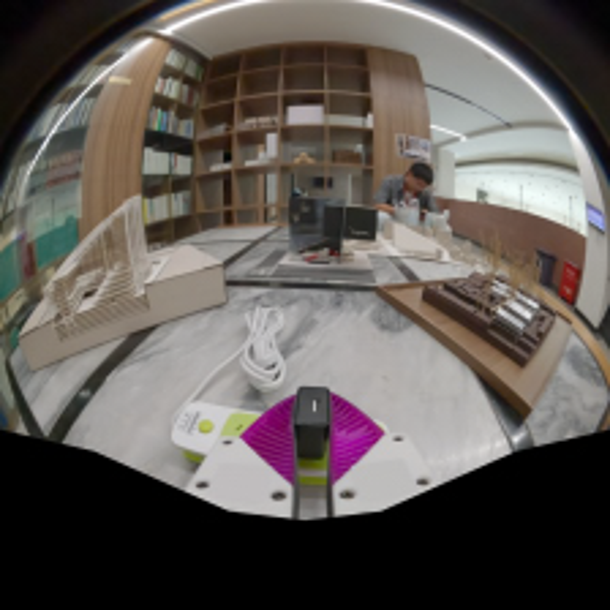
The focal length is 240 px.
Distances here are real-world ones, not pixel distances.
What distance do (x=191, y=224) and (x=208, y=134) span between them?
4.345ft

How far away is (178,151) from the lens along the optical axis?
2.282 m

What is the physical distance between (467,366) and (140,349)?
529 millimetres

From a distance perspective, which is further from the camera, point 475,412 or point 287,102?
point 287,102

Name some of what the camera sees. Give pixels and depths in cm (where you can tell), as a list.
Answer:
- long ceiling strip light [382,4]
- pale desk [164,368]: 29.2 cm

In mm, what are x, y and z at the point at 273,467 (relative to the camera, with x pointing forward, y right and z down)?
(77, -13, 64)

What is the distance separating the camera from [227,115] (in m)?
2.338

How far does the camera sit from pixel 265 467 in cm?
7.7

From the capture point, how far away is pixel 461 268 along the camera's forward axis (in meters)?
0.789

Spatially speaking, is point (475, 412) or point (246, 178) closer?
point (475, 412)

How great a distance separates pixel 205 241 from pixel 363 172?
2413 millimetres

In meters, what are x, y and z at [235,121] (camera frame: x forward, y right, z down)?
(2.147, -0.850, -2.227)

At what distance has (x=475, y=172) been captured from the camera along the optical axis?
16.115ft

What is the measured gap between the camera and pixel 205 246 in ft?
3.537

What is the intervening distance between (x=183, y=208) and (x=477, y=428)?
299.4 cm

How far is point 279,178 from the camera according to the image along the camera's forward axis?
264.4cm

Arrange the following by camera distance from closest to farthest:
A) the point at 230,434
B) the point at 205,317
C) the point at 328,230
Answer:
1. the point at 230,434
2. the point at 205,317
3. the point at 328,230

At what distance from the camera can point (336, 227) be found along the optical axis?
65.0cm
